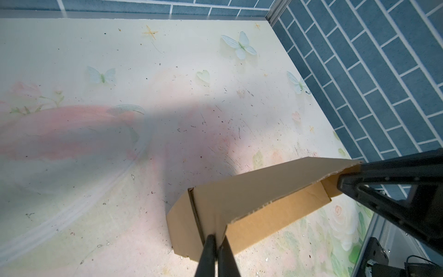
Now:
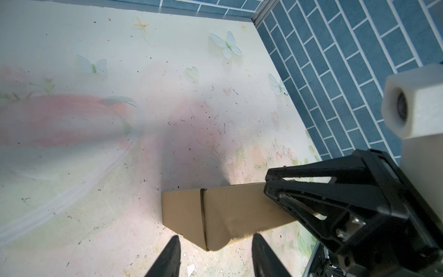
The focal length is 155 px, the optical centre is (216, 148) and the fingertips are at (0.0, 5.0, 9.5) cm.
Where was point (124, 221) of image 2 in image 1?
[129, 238]
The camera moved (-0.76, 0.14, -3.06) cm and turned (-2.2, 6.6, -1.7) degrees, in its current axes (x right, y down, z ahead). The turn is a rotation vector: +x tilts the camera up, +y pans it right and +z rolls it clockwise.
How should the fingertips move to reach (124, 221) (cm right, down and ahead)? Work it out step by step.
Match in image 1: (129, 238)
Lens distortion: small
Corrected for the turn = (129, 238) rotated by (2.2, -6.6, 1.7) degrees = (103, 234)
Parallax in x = 103 - 124 = -21 px
Pixels from centre = 103 - 216 = -113 px
Depth = (focal length · move right - pixels from centre · move ahead) / parallax = (155 · (-0.76) - (-113) · (-3.06)) / (-21) = (-117.8 - 345.78) / (-21) = -463.58 / (-21) = 22.1 cm
Right of the camera ≈ -13.1 cm
Down from the camera ≈ 9.7 cm
From the fingertips = (right, down, depth) - fingertips = (-13.1, 9.7, 22.1) - (0.0, 5.0, 9.5) = (-13.1, 4.7, 12.6) cm
Would closing now pinch that exact spot? no
